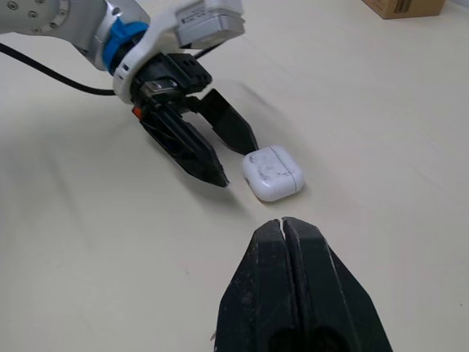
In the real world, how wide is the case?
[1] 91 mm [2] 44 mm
[2]
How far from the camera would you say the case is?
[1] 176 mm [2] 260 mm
[2]
